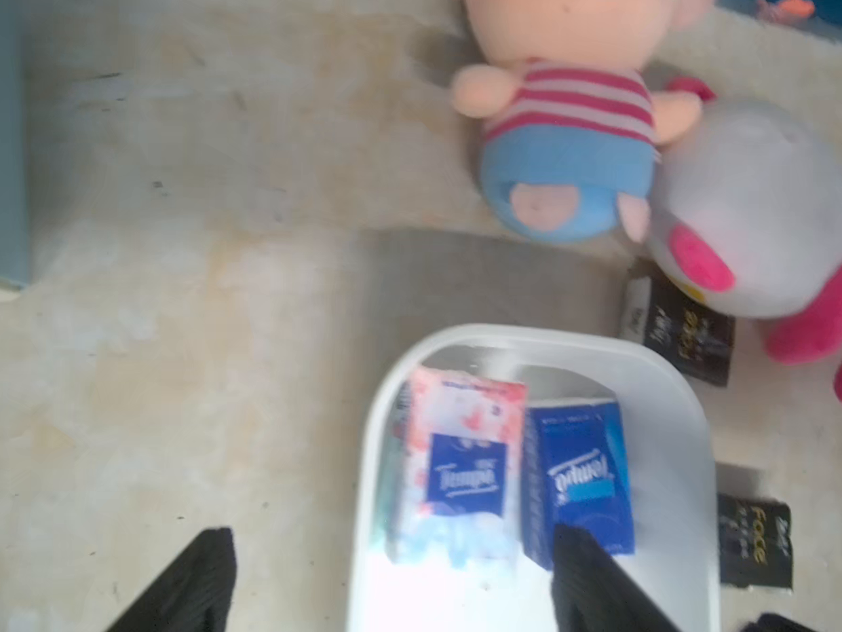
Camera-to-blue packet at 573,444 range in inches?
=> 8.6 inches
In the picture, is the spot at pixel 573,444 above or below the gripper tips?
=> above
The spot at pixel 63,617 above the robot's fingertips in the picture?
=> no
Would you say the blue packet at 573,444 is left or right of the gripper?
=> right
